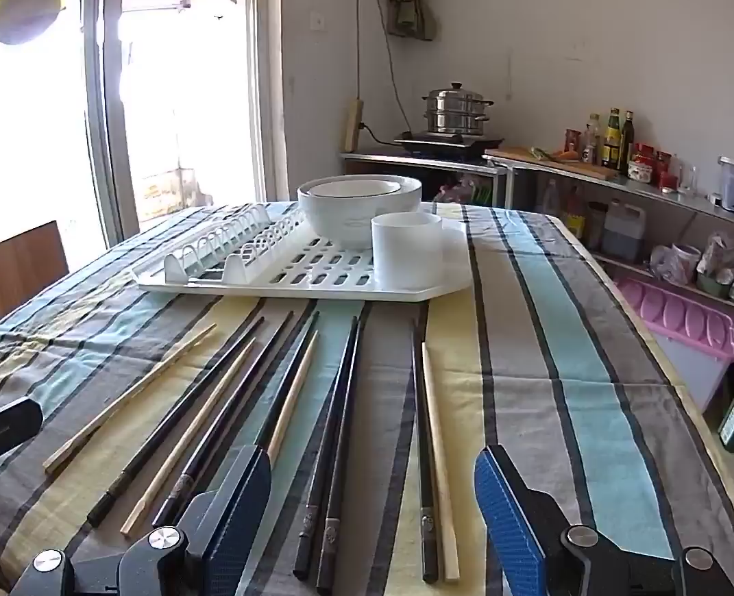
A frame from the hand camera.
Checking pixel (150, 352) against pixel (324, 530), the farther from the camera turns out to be pixel (150, 352).
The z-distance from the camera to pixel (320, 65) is 152.7 centimetres.
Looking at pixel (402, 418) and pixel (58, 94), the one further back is pixel (58, 94).
